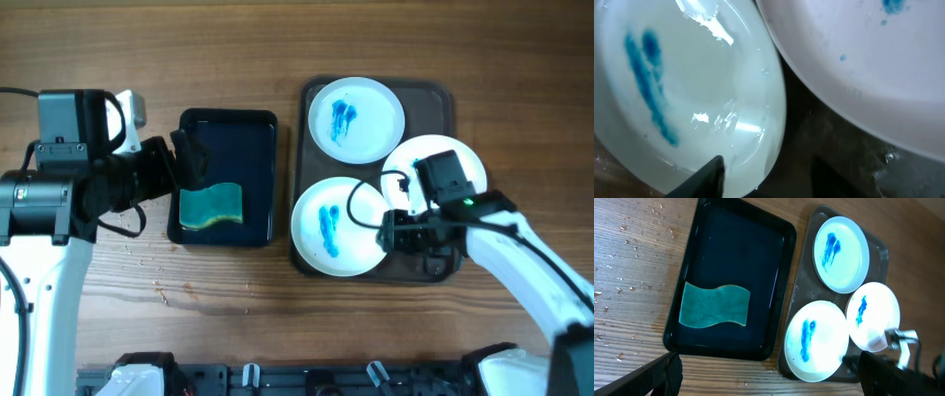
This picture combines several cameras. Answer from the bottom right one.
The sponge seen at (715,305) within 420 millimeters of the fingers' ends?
Yes
